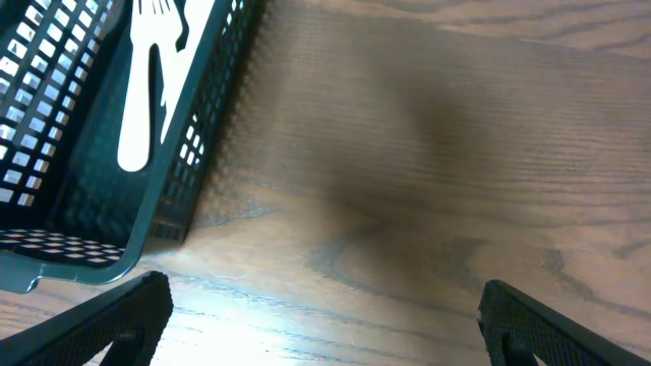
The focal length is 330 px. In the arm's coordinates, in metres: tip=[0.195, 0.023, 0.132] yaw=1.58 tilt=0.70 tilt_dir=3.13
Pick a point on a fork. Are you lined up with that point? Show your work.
Fork: at (138, 96)
Where the gripper would land if lowered vertically: (318, 285)
Gap right in the picture ≈ -0.142 m
Gap up in the picture ≈ 0.139 m
Picture right, in the arm's axes = (cos(yaw), sin(yaw)) = (cos(1.58), sin(1.58)) = (-0.009, 1.000)
Picture up, in the arm's axes = (-sin(yaw), cos(yaw)) = (-1.000, -0.009)
Move = gap right × picture right + gap up × picture up = -0.142 × (-0.009, 1.000) + 0.139 × (-1.000, -0.009) = (-0.138, -0.143) m
Goal = tip + move = (0.195, 0.023) + (-0.138, -0.143) = (0.057, -0.120) m
Length of the move = √((-0.138)² + (-0.143)²) = 0.199 m
Lined up (within 0.02 m)? 0.199 ≥ 0.02, so no
